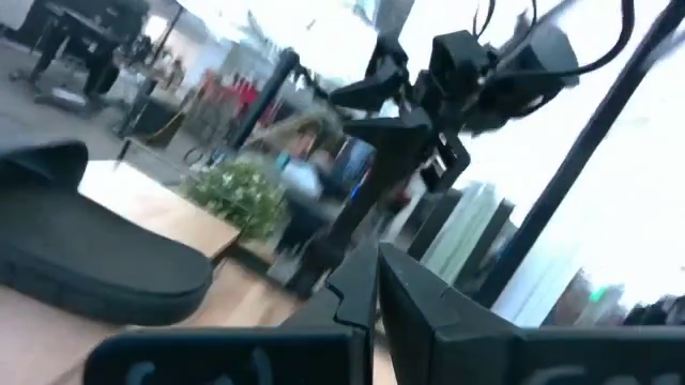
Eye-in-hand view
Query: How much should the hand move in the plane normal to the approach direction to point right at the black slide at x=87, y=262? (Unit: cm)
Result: Move the gripper 16.4 cm left and 5.2 cm down.
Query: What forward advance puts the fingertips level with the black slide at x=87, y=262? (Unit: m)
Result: Estimated 0.081 m.
